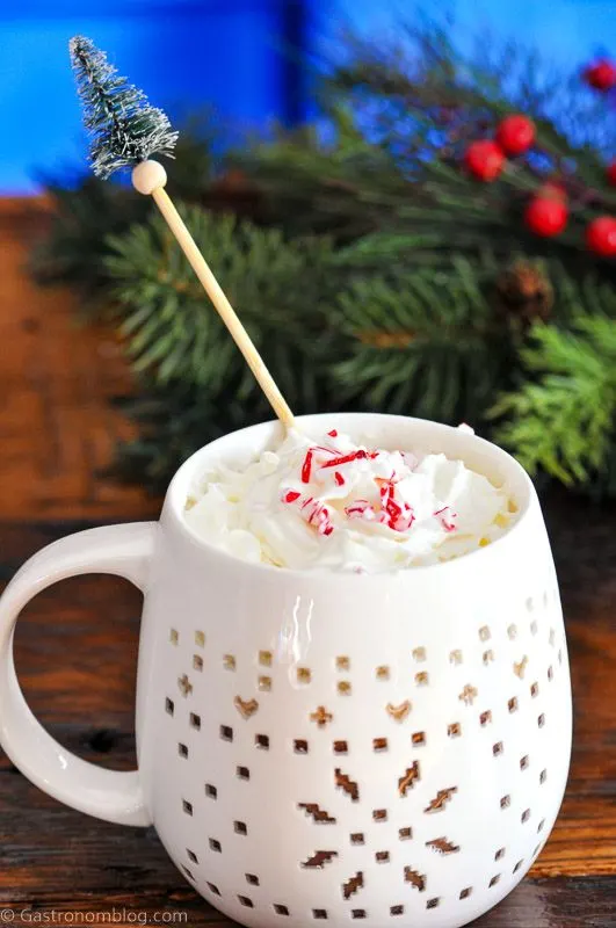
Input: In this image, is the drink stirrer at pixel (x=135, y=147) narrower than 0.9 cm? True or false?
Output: false
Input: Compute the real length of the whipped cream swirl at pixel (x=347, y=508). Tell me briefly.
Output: Roughly 7.3 cm.
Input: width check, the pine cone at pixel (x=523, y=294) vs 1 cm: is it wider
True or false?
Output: true
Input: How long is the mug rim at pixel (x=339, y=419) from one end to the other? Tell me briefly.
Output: Somewhere around 8.4 cm.
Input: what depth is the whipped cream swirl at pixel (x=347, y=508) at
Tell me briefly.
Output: 42.2 cm or so.
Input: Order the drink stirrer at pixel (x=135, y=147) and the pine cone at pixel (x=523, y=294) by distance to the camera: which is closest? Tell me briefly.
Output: The drink stirrer, I think.
